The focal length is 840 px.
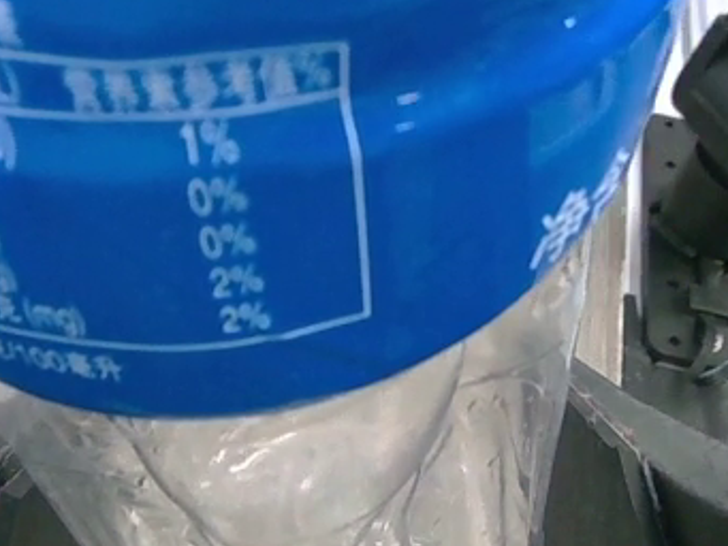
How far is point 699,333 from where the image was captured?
467 millimetres

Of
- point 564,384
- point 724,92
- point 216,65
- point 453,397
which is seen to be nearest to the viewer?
point 216,65

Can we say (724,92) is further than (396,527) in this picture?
Yes

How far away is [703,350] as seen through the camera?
45.7 cm

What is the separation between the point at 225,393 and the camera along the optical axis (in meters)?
0.06

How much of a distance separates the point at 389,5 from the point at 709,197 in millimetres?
461

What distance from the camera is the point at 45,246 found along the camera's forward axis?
5.4 centimetres

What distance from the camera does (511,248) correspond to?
61mm

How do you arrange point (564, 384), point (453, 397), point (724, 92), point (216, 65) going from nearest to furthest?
point (216, 65) < point (453, 397) < point (564, 384) < point (724, 92)

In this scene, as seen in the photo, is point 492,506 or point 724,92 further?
point 724,92

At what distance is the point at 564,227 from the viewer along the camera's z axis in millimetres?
64

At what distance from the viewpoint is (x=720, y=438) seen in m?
0.43

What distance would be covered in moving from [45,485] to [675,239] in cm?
46.6

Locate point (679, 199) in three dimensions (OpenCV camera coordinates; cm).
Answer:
(18.4, -4.3, 49.0)

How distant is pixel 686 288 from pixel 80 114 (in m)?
0.48

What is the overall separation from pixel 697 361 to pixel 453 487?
0.41 metres

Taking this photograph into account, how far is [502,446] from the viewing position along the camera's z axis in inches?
3.47

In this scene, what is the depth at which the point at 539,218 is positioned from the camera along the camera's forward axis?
0.06 meters

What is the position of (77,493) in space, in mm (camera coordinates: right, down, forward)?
(-30, 23, 89)

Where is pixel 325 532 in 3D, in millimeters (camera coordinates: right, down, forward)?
(-4, 25, 81)

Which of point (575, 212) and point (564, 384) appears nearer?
point (575, 212)

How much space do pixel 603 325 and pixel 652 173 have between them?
0.401ft

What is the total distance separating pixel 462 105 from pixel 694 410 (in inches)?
17.03
